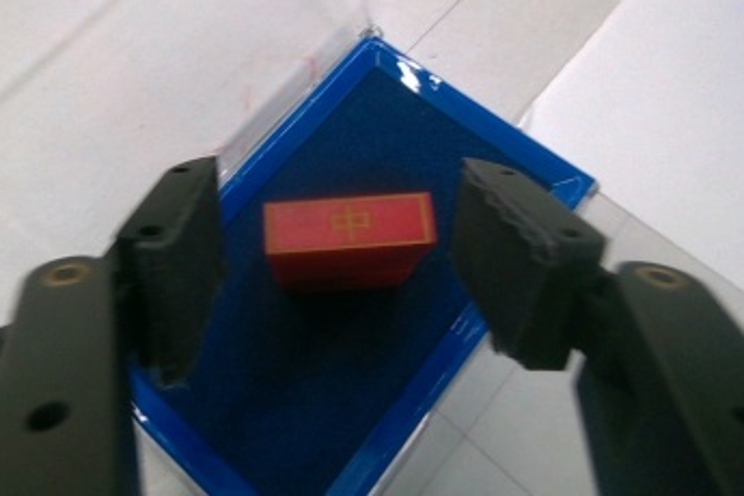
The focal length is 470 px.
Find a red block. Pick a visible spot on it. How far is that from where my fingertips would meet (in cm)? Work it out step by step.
Where the fingertips would meet: at (327, 217), depth ≈ 10.8 cm
Red block: at (346, 238), depth ≈ 9.2 cm
Forward = object depth - fingertip depth = 9.2 - 10.8 = -1.6 cm
Right of the fingertips ≈ 0.3 cm
Down from the fingertips ≈ 0.5 cm
Distance = √(forward² + right² + down²) = √((-1.6)² + 0.3² + 0.5²) = 1.7 cm
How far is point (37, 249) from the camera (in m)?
0.151
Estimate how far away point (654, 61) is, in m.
0.163
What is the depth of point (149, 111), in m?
0.165
